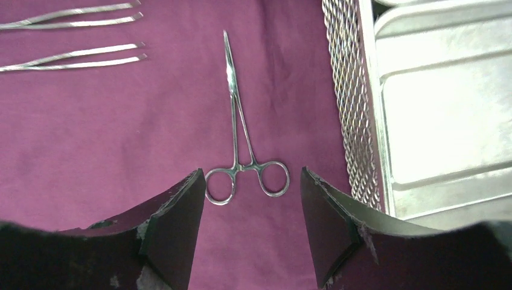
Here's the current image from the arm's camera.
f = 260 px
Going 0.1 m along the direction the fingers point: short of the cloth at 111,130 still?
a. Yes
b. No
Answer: b
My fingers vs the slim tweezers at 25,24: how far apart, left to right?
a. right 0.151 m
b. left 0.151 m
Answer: b
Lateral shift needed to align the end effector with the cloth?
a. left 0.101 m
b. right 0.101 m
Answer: a
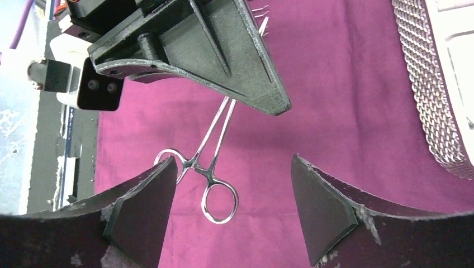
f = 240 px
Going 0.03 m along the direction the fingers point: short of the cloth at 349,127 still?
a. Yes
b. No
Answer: a
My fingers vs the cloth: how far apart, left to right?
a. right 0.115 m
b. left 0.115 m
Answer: a
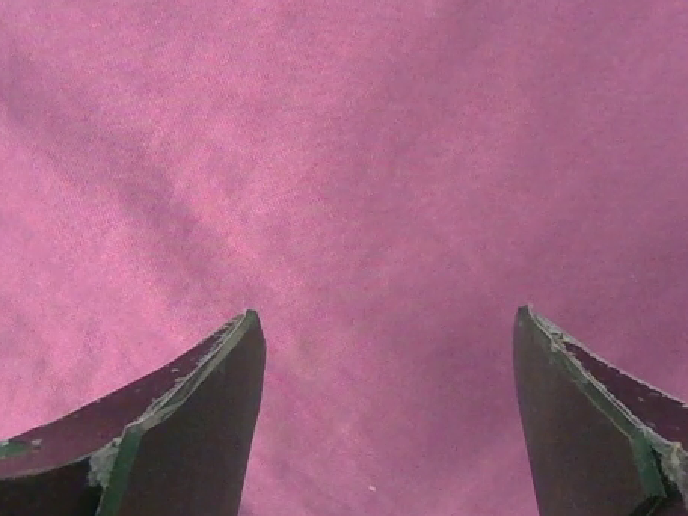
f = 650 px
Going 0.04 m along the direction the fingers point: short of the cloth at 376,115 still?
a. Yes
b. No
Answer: a
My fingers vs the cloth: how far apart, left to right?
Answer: Left 0.004 m.
